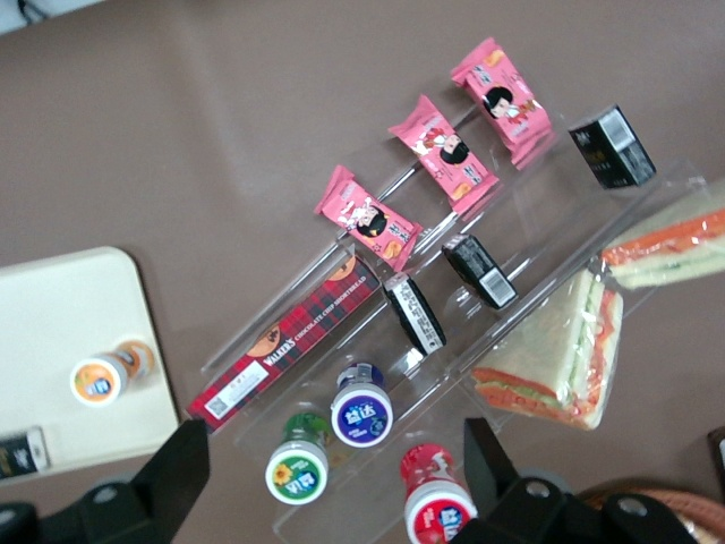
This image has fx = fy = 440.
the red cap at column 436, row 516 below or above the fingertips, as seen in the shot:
Below
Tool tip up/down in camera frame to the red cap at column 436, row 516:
Down
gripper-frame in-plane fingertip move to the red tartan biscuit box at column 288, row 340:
7.1 cm to the left / 5.1 cm down
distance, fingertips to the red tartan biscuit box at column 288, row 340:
29.2 cm
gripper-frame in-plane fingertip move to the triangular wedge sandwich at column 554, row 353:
15.2 cm to the right / 3.1 cm down
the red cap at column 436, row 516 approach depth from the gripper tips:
16.4 cm
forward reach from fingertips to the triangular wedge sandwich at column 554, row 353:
17.6 cm
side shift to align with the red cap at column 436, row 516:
6.3 cm to the right
